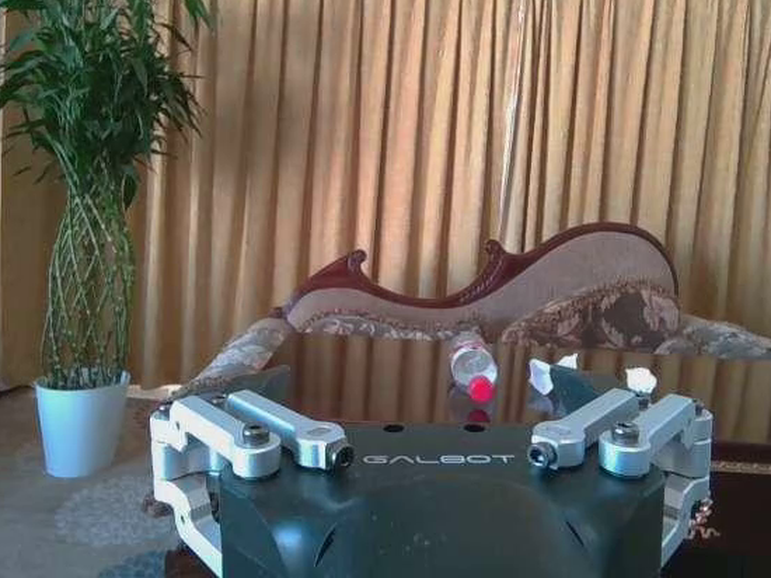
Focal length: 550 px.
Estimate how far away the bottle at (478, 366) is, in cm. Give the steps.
Real span ≈ 6.8 cm
Opposite edges: (450, 368), (495, 365)
Apparent span = √((495 − 450)² + (368 − 365)²) = 45 px
Depth = focal length × real span ÷ apparent span = 550 × 6.8 ÷ 45 = 83.1 cm
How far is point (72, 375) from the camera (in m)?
2.116
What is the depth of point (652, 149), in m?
2.883
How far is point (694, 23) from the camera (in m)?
2.852
